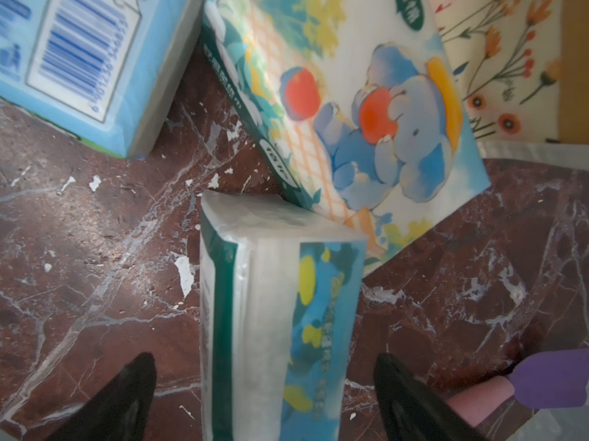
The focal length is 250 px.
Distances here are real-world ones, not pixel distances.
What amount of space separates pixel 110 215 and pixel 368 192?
14.5cm

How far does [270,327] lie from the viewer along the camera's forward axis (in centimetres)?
8.1

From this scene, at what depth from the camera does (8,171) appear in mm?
114

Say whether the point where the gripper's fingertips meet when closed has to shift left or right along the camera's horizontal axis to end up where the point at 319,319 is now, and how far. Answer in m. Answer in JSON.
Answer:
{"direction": "right", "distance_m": 0.020}

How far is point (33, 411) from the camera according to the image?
0.141 metres

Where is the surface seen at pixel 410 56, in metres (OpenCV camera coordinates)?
(0.049, -0.066, 0.115)

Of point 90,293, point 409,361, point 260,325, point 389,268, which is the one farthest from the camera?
point 409,361

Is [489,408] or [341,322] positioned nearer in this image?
[341,322]

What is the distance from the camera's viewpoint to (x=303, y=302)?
0.083 m

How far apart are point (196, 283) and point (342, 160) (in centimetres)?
12.0

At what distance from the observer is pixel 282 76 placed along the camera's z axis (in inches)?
3.88

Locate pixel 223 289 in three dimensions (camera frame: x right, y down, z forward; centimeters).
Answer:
(-2.3, 2.1, 7.8)

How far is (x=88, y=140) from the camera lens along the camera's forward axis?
0.082 metres

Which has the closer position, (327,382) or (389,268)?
(327,382)

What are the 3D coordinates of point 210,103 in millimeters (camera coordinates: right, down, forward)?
(-51, -65, 143)

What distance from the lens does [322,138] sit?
10.9 cm

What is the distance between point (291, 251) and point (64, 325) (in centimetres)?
16.4

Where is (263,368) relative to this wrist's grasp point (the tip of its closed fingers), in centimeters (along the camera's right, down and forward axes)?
(0.1, -0.4, -1.1)

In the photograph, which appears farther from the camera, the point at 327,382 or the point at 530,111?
the point at 530,111

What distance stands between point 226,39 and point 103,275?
0.469 ft

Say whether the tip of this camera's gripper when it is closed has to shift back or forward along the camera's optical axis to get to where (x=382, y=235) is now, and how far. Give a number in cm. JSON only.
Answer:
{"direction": "forward", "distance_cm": 3.6}

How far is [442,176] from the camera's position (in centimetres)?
13.5

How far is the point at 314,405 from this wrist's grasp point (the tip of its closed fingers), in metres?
0.024

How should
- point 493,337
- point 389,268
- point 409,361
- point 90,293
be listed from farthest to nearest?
point 493,337
point 409,361
point 389,268
point 90,293

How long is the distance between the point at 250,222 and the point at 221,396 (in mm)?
60

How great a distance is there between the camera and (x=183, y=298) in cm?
16.2
